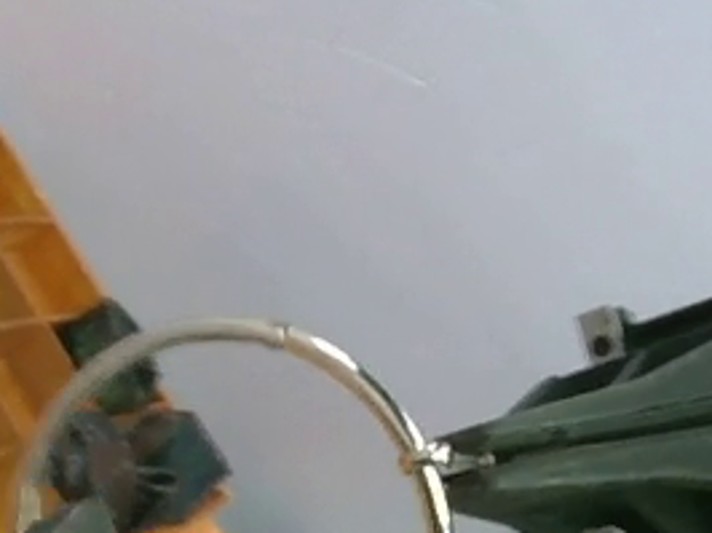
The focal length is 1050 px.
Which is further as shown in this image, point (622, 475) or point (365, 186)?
point (365, 186)

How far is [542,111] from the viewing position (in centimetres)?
77.1

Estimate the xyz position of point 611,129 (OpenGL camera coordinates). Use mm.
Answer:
(181, 95, -761)

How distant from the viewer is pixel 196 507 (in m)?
0.719

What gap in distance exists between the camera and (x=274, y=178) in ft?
2.733

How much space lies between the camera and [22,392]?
0.728 meters

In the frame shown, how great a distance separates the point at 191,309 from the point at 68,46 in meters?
0.229

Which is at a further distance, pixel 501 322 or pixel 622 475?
pixel 501 322

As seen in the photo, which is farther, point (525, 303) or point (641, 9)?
point (525, 303)

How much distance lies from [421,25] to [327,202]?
0.482ft

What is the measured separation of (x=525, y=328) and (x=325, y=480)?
0.214 meters

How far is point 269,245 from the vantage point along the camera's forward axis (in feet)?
2.767

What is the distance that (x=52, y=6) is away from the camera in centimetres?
85.7

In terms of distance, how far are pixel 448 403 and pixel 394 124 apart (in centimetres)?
21.8

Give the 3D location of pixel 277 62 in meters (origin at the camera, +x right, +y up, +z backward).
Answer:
(-0.060, 0.151, -0.818)

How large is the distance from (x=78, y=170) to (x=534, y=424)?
738 mm

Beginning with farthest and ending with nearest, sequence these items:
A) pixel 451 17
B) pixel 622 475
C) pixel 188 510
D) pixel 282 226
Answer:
pixel 282 226, pixel 451 17, pixel 188 510, pixel 622 475

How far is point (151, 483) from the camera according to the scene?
0.672 metres

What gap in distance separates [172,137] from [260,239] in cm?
10.6

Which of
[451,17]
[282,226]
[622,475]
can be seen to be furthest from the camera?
[282,226]

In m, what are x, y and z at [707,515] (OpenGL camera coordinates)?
(0.077, -0.054, -0.224)

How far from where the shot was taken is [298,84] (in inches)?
32.13

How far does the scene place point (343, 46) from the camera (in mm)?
802
